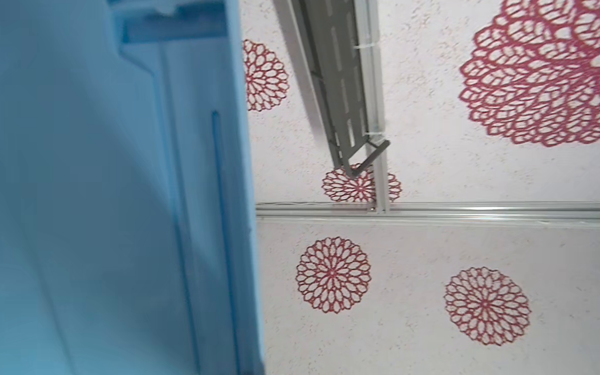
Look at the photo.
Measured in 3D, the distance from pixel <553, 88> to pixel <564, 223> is 0.372 m.
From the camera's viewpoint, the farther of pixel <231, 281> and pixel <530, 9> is pixel <530, 9>.
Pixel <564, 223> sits 0.829 m from the camera.
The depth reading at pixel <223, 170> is 0.077 m.
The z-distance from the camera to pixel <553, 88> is 0.602 m.
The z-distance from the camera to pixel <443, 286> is 0.834 m.
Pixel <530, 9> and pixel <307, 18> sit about 0.307 m from each other.
